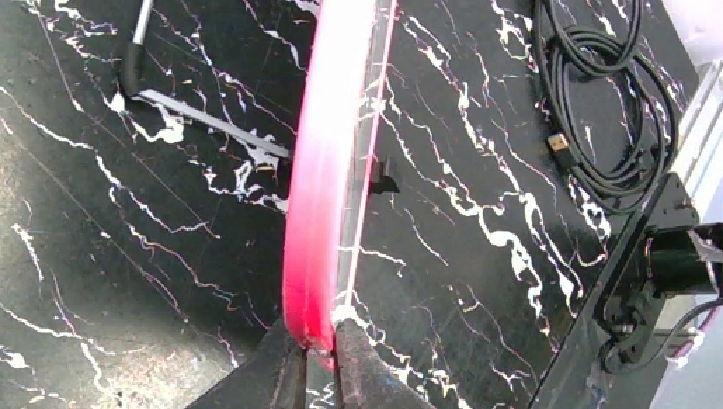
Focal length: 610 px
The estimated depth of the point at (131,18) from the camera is 309 millimeters.
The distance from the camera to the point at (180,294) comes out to 301 millimeters.
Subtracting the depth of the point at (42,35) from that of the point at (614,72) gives 281 millimeters.
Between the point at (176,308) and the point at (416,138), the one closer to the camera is the point at (176,308).
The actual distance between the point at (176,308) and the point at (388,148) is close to 175 millimeters.
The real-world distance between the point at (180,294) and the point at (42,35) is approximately 138 millimeters.
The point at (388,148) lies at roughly 402 millimeters from the camera.
